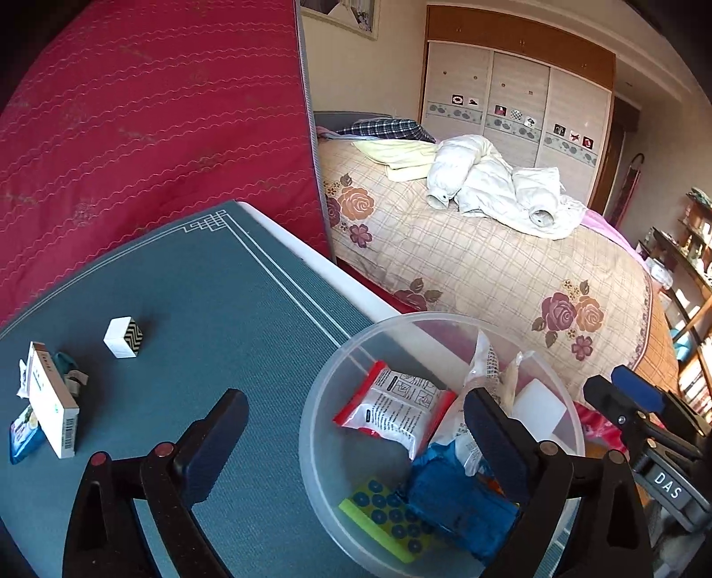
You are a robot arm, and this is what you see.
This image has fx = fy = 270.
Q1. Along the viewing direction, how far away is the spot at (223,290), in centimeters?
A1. about 29.2cm

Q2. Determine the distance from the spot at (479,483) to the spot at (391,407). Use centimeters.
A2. about 8.2cm

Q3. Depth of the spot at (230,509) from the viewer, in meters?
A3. about 0.139m

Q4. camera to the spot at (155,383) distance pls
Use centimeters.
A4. about 19.8cm

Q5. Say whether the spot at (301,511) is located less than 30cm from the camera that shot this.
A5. yes

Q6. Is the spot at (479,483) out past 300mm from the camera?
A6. no

